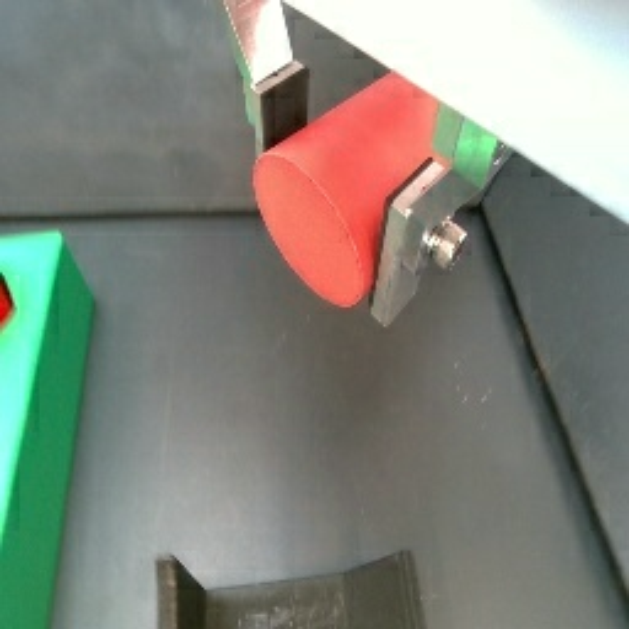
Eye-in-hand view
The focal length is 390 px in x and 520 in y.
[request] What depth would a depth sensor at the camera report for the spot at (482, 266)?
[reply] approx. 31 cm
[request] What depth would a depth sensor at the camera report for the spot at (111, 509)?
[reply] approx. 22 cm
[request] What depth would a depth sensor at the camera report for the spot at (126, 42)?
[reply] approx. 29 cm
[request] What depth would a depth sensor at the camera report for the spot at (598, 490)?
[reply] approx. 22 cm
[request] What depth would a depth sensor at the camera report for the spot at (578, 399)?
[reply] approx. 24 cm
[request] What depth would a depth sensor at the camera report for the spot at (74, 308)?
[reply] approx. 25 cm
